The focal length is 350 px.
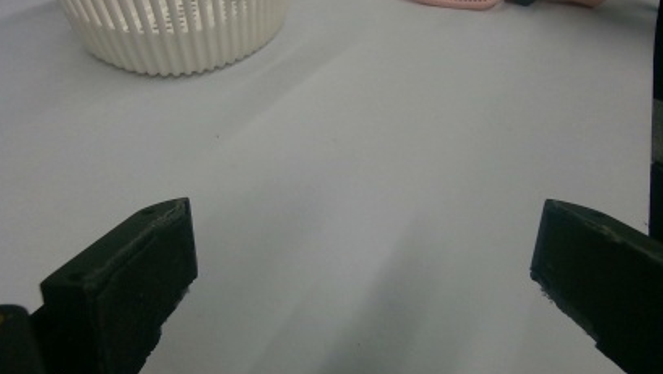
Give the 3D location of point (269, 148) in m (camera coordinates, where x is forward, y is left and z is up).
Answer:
(0.198, 0.035, 0.022)

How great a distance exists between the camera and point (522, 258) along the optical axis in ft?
0.56

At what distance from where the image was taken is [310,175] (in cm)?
18.9

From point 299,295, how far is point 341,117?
4.58 inches

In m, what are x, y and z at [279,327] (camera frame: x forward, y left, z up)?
(0.140, 0.021, -0.056)

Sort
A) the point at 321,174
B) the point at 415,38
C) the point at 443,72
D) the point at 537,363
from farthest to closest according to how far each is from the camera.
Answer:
the point at 415,38 → the point at 443,72 → the point at 321,174 → the point at 537,363

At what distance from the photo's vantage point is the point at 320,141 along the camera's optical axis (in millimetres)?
205

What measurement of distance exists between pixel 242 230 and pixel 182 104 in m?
0.10

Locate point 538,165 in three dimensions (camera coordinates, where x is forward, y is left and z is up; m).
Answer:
(0.213, -0.126, 0.013)

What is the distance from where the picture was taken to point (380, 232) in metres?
0.17

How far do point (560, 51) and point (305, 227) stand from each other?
286 mm

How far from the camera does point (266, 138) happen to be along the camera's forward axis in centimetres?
20.2

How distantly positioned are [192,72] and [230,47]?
29 mm

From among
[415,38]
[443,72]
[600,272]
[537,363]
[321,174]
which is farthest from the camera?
[415,38]

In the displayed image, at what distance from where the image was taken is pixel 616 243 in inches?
2.65

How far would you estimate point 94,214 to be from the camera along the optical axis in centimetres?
16.1

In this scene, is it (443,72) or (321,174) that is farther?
(443,72)

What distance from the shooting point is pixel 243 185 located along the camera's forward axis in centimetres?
18.1

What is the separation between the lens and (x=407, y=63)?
266 millimetres

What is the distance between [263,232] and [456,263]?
0.302 feet

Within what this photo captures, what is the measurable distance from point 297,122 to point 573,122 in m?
0.19

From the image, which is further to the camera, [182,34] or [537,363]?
[182,34]
